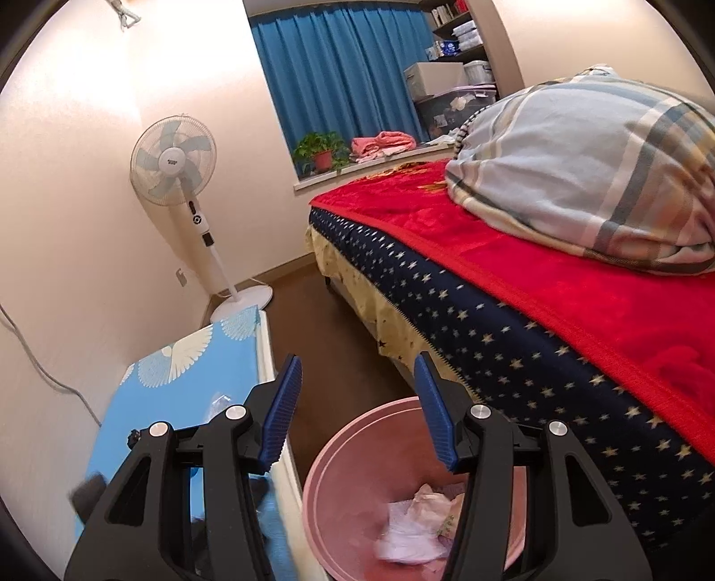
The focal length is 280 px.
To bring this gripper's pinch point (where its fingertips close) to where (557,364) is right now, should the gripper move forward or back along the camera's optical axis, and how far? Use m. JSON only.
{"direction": "forward", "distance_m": 0.036}

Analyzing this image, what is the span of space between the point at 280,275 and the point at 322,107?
4.621 feet

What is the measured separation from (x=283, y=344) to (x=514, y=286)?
3.385 ft

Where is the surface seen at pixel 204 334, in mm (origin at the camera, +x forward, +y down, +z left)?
(590, 97, 370)

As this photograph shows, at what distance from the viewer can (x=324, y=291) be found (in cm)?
142.6

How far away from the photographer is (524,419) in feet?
0.70

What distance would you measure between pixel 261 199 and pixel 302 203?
0.807ft

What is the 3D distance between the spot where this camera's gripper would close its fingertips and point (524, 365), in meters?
0.16

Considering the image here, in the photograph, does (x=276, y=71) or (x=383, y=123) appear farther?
(x=383, y=123)

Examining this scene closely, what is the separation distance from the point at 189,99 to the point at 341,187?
1.11m

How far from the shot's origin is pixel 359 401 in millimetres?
794

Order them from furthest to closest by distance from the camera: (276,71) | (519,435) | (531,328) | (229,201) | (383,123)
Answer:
(383,123), (276,71), (229,201), (531,328), (519,435)

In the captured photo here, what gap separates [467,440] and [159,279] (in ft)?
4.13

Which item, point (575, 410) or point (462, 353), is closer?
point (575, 410)

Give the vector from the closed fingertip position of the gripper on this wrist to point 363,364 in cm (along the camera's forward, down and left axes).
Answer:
(79.3, 20.4, -2.1)

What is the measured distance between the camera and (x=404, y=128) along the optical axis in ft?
6.88

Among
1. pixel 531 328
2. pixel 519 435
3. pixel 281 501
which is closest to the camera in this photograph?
pixel 519 435

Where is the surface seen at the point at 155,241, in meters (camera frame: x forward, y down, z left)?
(1.015, -0.245, 0.941)

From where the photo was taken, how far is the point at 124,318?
62.9cm

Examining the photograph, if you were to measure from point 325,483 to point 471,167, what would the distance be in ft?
1.65

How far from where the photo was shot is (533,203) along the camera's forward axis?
25.5 centimetres

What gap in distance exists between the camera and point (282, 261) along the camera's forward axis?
63.94 inches

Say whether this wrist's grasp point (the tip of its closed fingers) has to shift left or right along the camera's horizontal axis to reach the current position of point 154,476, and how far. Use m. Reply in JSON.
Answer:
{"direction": "left", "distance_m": 0.055}

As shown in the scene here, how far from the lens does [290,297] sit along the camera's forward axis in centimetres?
146.1

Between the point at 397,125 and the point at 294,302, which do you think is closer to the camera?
the point at 294,302

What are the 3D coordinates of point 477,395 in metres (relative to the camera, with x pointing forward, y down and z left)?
(0.288, 0.120, -0.142)

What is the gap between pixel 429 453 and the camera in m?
0.34
